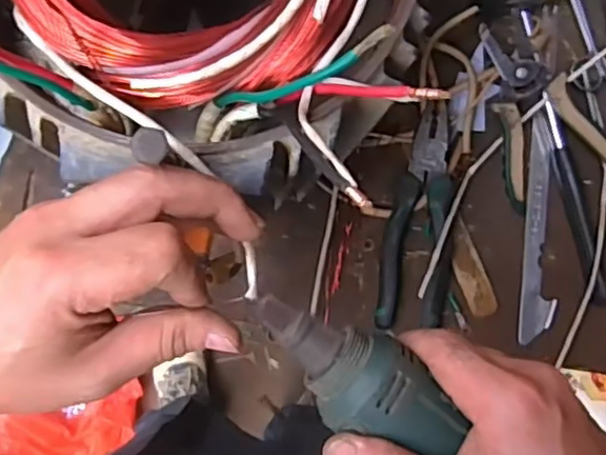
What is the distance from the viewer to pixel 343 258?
557mm

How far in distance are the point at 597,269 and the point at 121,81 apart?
16.48 inches

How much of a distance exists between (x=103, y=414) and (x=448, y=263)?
961 mm

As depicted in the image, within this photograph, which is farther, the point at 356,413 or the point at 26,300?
the point at 356,413

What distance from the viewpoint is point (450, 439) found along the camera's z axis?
281 millimetres

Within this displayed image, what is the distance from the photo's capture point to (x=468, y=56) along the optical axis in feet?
1.897

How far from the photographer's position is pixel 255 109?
0.999 ft

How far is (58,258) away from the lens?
23.8cm

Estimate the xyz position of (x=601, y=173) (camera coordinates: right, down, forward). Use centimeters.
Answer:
(25.6, -4.7, 56.5)

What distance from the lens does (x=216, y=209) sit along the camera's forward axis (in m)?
0.273

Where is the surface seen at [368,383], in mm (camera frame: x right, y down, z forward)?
(28, 66, 279)

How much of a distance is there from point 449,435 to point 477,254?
0.301 m

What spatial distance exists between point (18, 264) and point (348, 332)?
138 mm

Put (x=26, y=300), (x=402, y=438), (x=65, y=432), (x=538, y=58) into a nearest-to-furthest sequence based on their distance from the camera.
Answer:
(x=26, y=300), (x=402, y=438), (x=538, y=58), (x=65, y=432)

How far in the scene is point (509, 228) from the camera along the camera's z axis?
0.564 meters

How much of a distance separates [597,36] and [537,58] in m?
0.070

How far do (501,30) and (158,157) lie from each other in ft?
1.371

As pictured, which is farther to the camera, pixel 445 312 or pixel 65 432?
pixel 65 432

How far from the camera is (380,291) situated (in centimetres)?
55.1

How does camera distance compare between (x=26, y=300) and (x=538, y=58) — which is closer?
(x=26, y=300)

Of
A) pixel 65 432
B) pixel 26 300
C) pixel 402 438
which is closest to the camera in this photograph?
pixel 26 300

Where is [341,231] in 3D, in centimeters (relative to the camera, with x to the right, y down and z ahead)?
(3.2, 0.3, 55.8)

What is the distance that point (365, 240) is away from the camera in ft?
1.830
